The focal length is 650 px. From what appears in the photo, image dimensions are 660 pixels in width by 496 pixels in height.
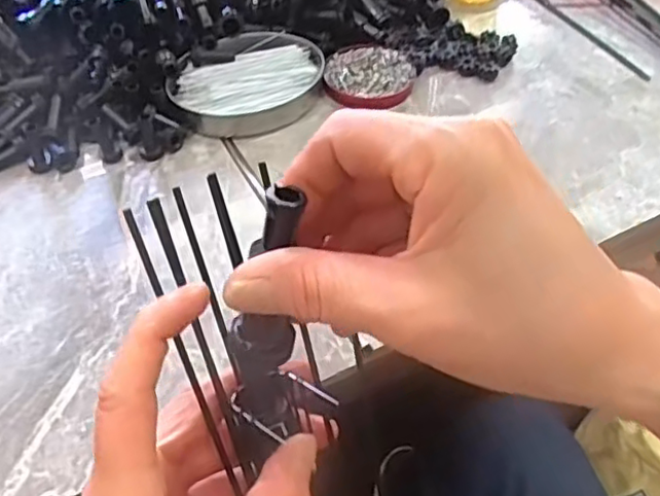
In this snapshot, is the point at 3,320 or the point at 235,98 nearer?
the point at 3,320

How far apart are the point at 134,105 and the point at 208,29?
0.313 ft

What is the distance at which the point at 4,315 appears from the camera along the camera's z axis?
42.2 cm

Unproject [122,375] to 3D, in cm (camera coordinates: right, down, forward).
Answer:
(-6.7, 4.1, 21.0)

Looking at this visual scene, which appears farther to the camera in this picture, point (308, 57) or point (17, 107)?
point (308, 57)

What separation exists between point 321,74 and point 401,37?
98 mm

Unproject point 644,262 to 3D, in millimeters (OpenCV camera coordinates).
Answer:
(303, 14, 630)

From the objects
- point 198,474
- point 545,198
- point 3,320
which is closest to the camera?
point 545,198

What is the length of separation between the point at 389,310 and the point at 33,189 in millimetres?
391

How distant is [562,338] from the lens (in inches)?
7.34

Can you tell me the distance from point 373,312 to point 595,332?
0.064 metres

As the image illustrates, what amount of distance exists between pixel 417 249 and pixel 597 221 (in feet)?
1.077

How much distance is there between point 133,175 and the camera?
0.507 meters

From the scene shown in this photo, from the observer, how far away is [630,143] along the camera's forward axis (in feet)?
1.740

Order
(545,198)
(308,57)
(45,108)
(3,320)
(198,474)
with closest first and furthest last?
1. (545,198)
2. (198,474)
3. (3,320)
4. (45,108)
5. (308,57)

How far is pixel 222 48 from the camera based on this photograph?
0.566 m

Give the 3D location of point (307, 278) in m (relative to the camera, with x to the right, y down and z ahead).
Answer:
(-0.007, 0.009, 0.199)

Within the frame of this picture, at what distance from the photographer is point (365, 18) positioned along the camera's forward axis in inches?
23.55

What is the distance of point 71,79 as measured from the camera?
52.9 centimetres

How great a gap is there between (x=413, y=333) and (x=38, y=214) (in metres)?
0.375

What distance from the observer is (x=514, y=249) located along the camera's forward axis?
7.17 inches

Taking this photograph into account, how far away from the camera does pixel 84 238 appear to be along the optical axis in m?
0.461
